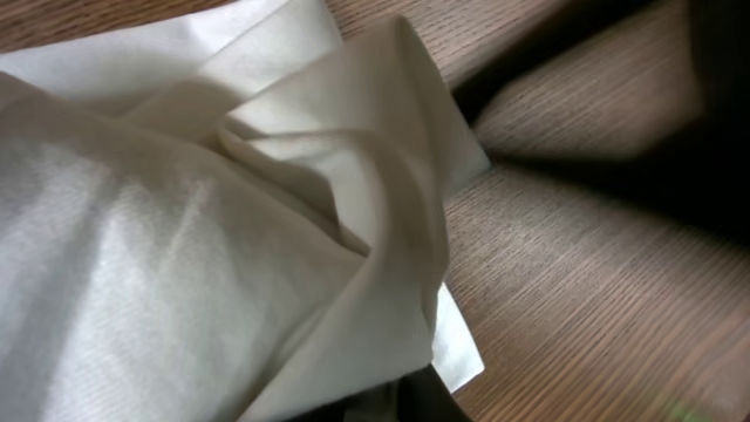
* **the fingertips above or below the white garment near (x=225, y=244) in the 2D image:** Below.
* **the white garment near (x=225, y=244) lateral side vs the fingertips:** Left.
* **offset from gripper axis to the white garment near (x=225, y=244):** Left by 36 mm, up by 24 mm.
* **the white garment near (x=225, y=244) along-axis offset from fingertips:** 9 mm.
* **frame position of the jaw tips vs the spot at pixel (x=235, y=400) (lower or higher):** Higher.
